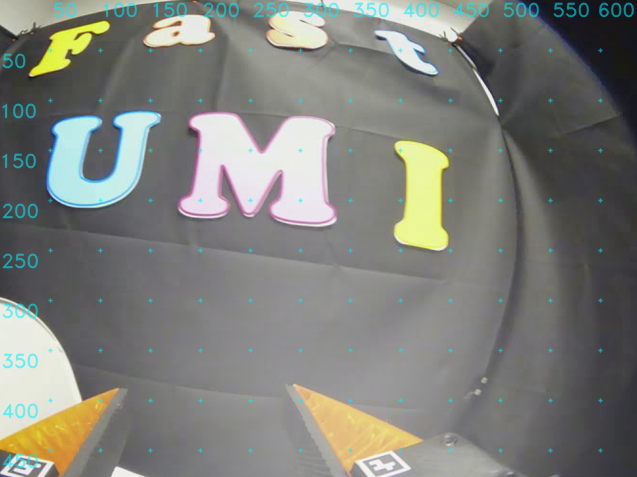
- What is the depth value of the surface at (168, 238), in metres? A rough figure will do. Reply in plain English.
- The distance from the camera to the surface at (168, 238) is 0.64 m.
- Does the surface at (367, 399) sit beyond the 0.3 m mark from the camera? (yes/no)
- Yes
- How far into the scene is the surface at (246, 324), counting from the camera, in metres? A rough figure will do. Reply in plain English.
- The camera is separated from the surface at (246, 324) by 0.63 m.
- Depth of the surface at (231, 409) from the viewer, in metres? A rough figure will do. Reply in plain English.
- Along the camera's viewing axis, the surface at (231, 409) is 0.59 m out.
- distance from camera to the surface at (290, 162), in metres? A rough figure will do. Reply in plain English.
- Looking through the camera, the surface at (290, 162) is about 0.71 m away.
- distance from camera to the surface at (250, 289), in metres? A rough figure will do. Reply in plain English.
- Relative to the camera, the surface at (250, 289) sits at a depth of 0.64 m.
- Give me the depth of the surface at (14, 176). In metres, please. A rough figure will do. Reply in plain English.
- The camera is separated from the surface at (14, 176) by 0.59 m.
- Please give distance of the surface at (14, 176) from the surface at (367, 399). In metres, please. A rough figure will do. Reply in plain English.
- Going straight from the surface at (14, 176) to the surface at (367, 399) covers 1.21 m.
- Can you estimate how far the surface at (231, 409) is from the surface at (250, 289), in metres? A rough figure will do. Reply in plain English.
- The actual distance between the surface at (250, 289) and the surface at (231, 409) is close to 0.32 m.
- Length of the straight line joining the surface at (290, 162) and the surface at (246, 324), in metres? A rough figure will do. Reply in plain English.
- The straight-line distance between the surface at (290, 162) and the surface at (246, 324) is 0.43 m.
